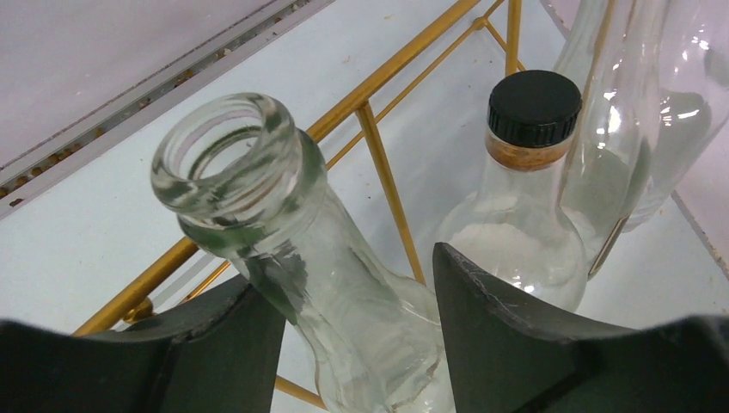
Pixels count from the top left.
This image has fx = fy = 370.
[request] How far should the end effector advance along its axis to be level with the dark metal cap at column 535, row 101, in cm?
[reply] Close to 1.5 centimetres.
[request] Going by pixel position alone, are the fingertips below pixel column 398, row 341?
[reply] No.
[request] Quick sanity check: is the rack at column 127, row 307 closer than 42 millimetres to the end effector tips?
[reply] No
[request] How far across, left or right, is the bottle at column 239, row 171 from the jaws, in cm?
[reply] From here, 2.1 centimetres left.
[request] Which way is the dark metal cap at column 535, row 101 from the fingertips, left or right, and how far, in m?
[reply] Maybe 0.054 metres right.
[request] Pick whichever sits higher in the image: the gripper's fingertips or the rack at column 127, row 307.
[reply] The gripper's fingertips are higher in the image.
